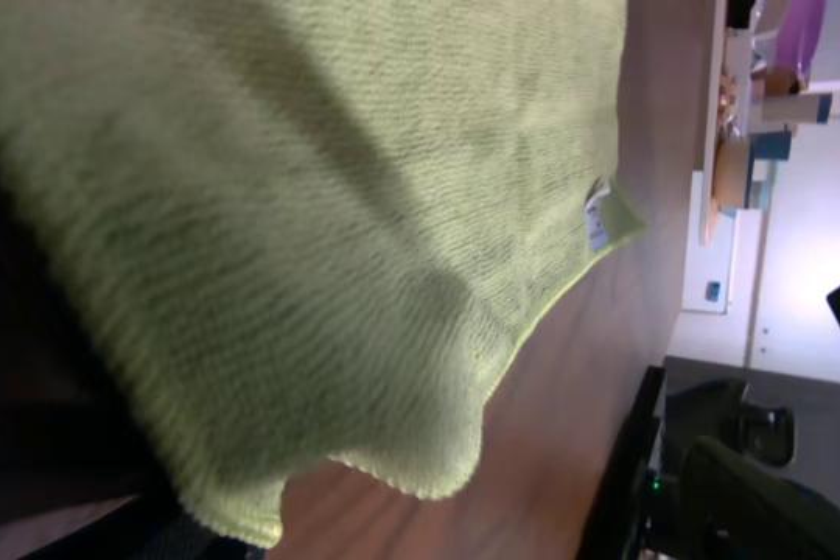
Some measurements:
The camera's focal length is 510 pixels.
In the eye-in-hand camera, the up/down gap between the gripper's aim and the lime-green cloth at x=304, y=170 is 5.0 centimetres up.
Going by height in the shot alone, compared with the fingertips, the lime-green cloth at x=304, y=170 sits higher.
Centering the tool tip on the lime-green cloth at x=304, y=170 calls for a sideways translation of 2.9 centimetres to the left.
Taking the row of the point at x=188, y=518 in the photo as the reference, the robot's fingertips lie above it.
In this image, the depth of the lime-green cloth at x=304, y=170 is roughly 9.1 centimetres.
